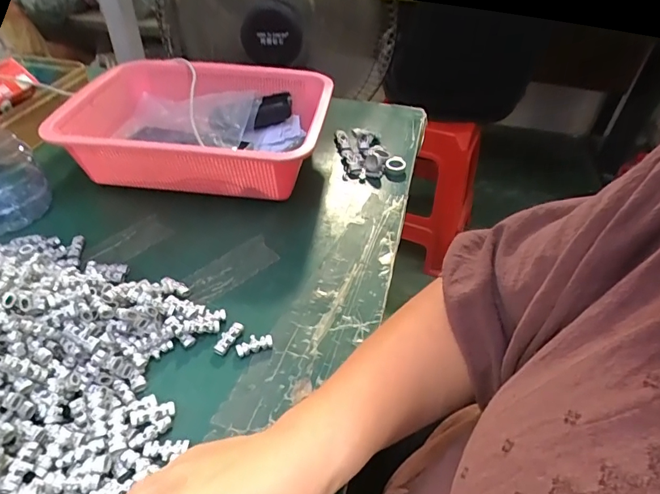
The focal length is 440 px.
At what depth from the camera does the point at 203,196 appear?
0.511 meters

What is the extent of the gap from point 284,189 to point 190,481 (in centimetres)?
31.6

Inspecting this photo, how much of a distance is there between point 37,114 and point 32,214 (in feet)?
0.554

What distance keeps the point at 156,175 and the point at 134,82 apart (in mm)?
181

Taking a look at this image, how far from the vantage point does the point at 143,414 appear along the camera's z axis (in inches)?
12.48

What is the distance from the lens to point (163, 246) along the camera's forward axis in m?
0.452

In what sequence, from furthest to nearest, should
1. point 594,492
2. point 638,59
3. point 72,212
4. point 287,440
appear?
1. point 638,59
2. point 72,212
3. point 287,440
4. point 594,492

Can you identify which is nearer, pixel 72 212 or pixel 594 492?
pixel 594 492

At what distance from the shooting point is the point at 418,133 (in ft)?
2.063

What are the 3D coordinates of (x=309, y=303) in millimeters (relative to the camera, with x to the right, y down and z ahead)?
(-19, 52, 406)

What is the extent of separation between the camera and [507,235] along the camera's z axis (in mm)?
313

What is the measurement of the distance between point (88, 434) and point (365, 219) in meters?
0.320

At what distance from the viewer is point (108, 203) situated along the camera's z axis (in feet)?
1.670

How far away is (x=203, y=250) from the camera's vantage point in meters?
0.449

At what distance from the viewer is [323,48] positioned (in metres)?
0.806

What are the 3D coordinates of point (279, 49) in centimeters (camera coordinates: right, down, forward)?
(-7.5, -29.4, 65.6)

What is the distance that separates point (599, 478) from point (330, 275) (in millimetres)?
292

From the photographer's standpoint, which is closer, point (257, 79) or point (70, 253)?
point (70, 253)

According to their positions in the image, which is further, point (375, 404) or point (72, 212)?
point (72, 212)

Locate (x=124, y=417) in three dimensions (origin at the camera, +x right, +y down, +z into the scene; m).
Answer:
(-0.145, 0.121, 0.312)

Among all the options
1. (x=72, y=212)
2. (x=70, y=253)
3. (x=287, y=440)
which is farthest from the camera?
(x=72, y=212)

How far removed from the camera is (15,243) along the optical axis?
1.452ft

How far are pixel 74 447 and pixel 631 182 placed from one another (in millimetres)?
367
